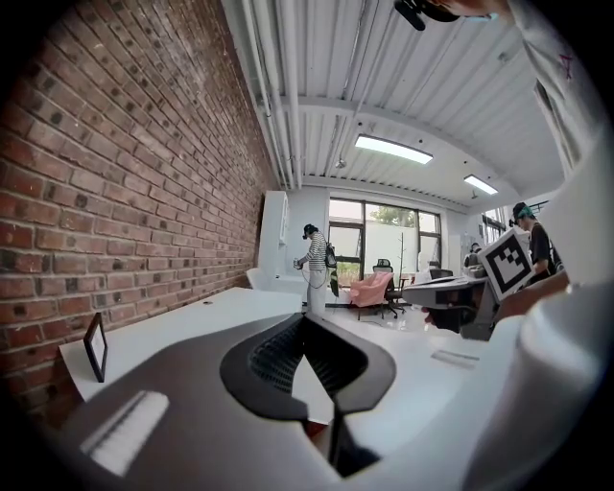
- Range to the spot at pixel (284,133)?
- 149 cm
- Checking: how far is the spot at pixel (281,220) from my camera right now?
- 182 cm
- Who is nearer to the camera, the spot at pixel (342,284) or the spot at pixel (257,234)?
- The spot at pixel (257,234)
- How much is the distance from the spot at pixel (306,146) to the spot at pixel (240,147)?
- 151 cm
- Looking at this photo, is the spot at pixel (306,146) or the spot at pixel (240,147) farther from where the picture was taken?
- The spot at pixel (306,146)
